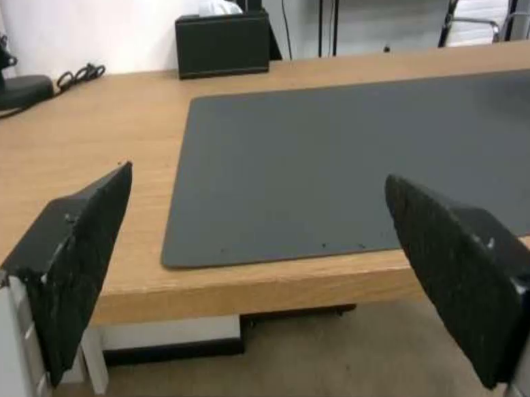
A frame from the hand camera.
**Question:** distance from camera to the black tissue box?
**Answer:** 71.0 centimetres

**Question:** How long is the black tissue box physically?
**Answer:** 19.7 centimetres

